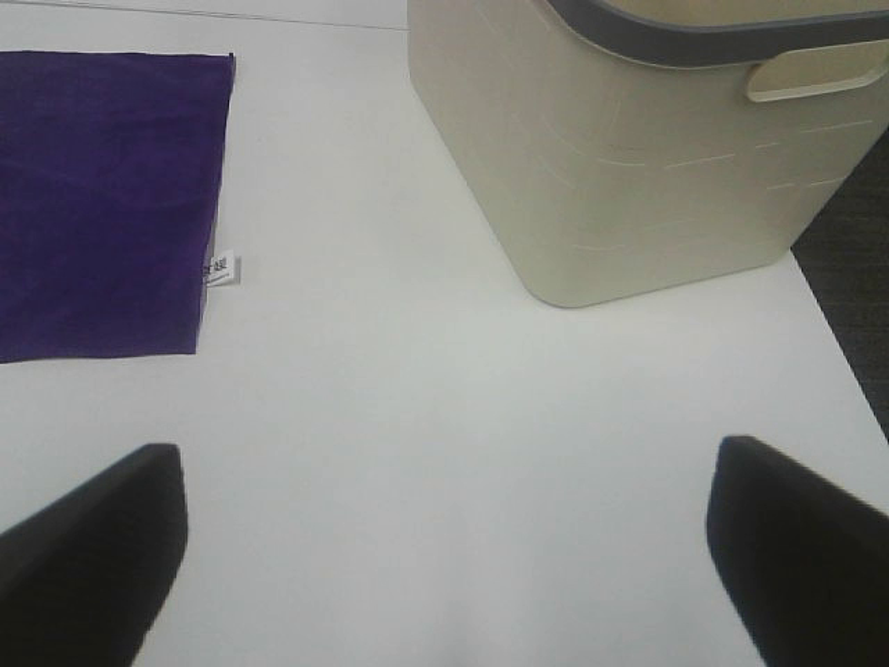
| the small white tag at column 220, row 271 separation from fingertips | 371 mm. |
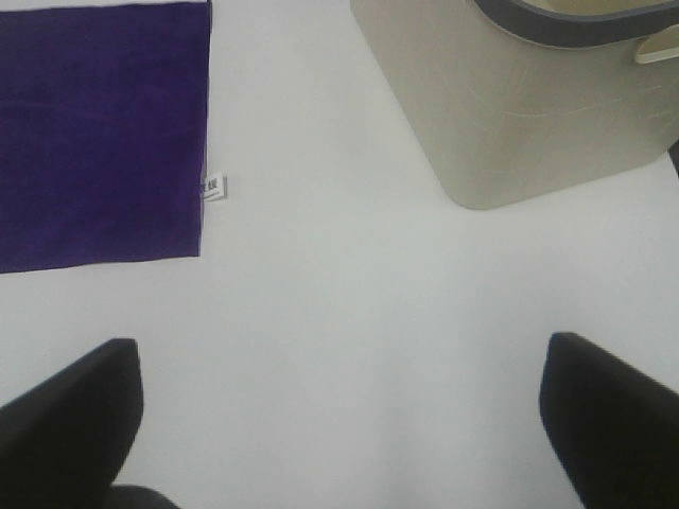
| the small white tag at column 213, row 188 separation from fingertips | 361 mm. |
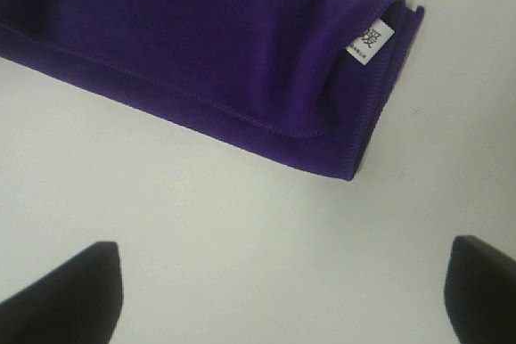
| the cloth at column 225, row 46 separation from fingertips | 192 mm. |
